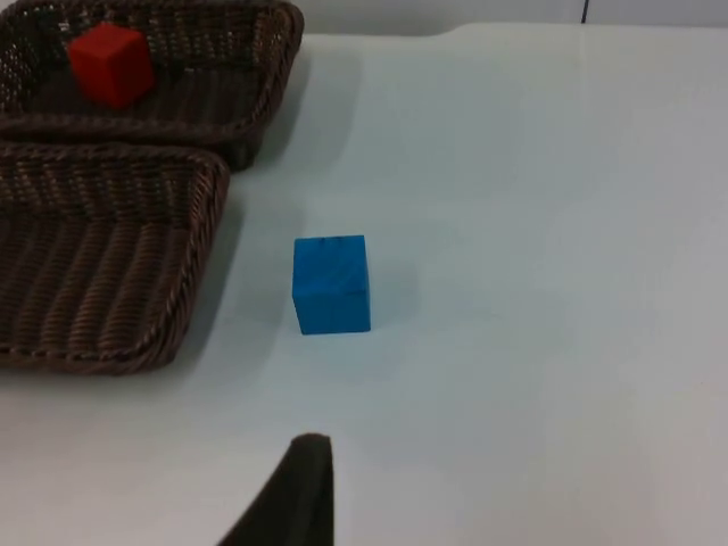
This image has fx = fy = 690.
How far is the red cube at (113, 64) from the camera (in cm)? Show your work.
Actual span ≈ 7.0 cm
Opposite edges: (77, 80), (148, 49)
Apparent span = √((148 − 77)² + (80 − 49)²) = 77 px
Depth = focal length × actual span ÷ apparent span = 690 × 7.0 ÷ 77 = 62.7 cm
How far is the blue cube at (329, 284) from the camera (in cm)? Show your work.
Actual span ≈ 6.6 cm
Opposite edges: (327, 237), (332, 332)
Apparent span = √((332 − 327)² + (332 − 237)²) = 95 px
Depth = focal length × actual span ÷ apparent span = 690 × 6.6 ÷ 95 = 47.9 cm
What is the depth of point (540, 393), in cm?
44.7
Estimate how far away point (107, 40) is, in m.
0.608
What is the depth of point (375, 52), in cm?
69.0
